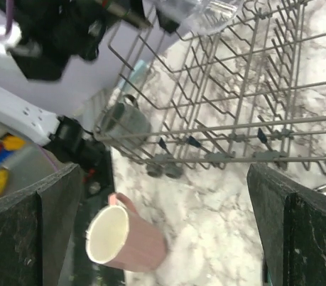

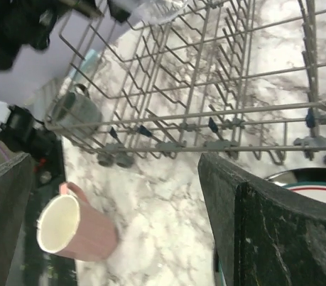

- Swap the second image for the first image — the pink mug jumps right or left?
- right
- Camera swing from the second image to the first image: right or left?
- left
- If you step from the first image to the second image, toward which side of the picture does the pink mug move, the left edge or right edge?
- left edge
